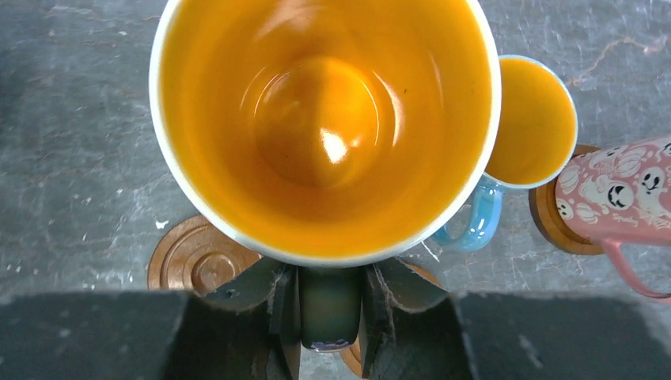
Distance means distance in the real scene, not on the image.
Question: Could you work out the distance between pixel <521, 167> and pixel <358, 295>? Roughly is fine.
Answer: 176 millimeters.

Question: Pick the farther one: pixel <426, 163> or pixel <145, 117>.
Answer: Pixel <145, 117>.

Question: How far is it from pixel <426, 163> over to pixel <20, 17>? Roughly is fine.
Answer: 389 millimeters.

